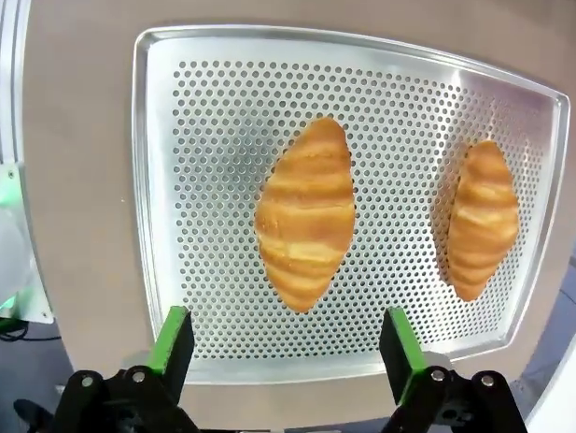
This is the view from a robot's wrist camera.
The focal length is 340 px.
depth of the perforated tray at <156, 176> -> 241 mm.
depth from camera for the croissant at <306, 214> -> 216 mm.
How far back from the lens is the surface at <285, 235>? -> 220 mm.
Quick check: how far is the croissant at <306, 214> from the perforated tray at <156, 176>? -> 117 mm.
Give me the range from the camera to the surface at <254, 405>. -> 328 mm.
